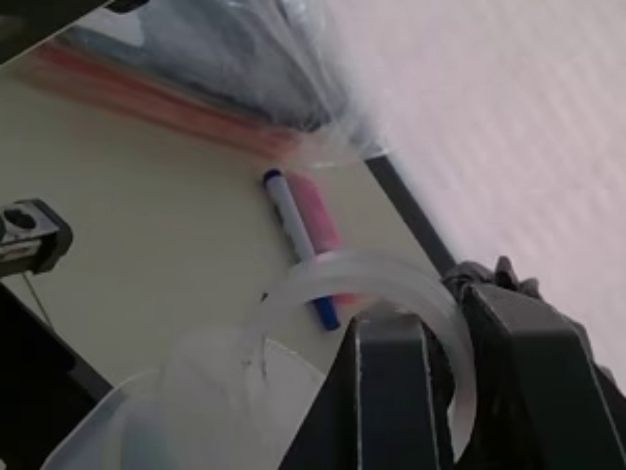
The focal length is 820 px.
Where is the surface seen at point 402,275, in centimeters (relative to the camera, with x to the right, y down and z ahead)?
(1.0, 0.5, 9.3)

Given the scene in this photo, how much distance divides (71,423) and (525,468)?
0.375 ft

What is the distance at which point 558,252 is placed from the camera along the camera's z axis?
0.842 metres

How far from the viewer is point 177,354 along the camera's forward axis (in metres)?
0.123

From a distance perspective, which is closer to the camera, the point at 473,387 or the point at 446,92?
the point at 473,387

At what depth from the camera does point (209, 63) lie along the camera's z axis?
0.518 meters

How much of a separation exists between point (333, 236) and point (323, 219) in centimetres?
1.4

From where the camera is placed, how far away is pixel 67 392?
0.523 feet

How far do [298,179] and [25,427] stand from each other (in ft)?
1.489

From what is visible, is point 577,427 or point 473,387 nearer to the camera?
point 577,427

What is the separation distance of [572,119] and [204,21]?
447mm

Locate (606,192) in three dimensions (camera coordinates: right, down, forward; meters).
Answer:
(0.295, -0.042, 0.814)

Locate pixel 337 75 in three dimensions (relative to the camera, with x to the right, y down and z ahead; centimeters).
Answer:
(2.1, -12.2, 64.3)

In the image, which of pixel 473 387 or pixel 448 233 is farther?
pixel 448 233

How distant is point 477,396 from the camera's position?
0.085m

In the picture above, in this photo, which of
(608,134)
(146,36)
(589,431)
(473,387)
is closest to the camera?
(589,431)

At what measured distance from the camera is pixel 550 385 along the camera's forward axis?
0.230 ft

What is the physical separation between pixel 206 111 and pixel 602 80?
17.99 inches

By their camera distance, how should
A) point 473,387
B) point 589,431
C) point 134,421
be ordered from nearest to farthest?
1. point 589,431
2. point 473,387
3. point 134,421

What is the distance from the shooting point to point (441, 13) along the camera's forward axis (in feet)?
3.016

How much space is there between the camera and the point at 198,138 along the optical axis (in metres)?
0.570

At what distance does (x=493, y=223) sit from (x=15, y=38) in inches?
31.67

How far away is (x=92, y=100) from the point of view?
1.647 ft
